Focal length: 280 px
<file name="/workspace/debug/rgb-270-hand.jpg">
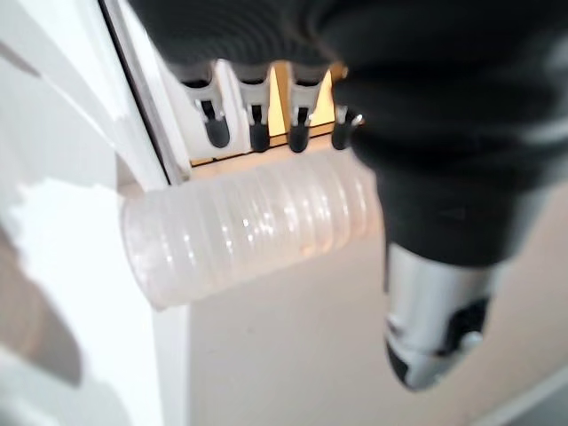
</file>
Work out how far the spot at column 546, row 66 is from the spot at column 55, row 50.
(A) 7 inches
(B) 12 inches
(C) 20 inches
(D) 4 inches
A
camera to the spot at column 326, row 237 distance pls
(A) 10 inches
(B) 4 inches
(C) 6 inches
C
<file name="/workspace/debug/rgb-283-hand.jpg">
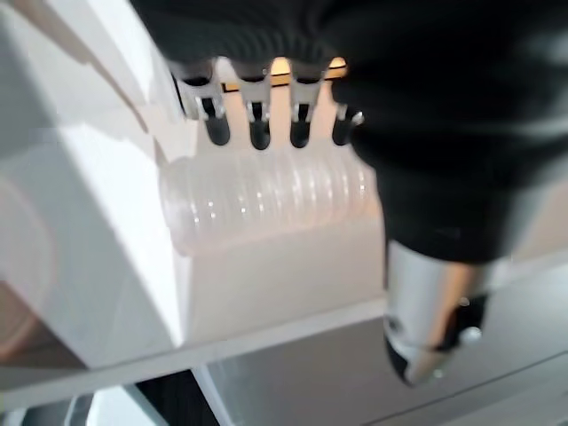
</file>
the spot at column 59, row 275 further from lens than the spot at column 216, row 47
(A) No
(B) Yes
B
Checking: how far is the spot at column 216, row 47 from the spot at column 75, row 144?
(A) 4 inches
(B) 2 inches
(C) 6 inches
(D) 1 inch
B
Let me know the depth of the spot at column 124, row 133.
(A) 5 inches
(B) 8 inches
A
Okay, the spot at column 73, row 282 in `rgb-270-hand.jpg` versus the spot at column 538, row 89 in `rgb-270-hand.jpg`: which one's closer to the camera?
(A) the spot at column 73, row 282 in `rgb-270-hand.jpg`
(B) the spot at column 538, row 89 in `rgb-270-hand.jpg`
B
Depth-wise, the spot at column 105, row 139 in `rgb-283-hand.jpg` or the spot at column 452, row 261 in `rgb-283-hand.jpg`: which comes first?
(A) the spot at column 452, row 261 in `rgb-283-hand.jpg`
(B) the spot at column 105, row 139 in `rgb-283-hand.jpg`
A
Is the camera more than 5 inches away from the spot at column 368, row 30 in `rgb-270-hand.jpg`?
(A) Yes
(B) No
B
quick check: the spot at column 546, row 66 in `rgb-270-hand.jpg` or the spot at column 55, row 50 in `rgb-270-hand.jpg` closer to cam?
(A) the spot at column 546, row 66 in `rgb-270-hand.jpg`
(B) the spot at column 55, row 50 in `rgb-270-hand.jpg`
A
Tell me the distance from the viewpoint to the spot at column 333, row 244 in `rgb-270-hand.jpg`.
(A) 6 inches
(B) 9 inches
A
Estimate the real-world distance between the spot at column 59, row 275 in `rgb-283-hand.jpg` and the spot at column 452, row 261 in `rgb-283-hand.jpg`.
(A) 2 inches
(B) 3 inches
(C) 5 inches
C
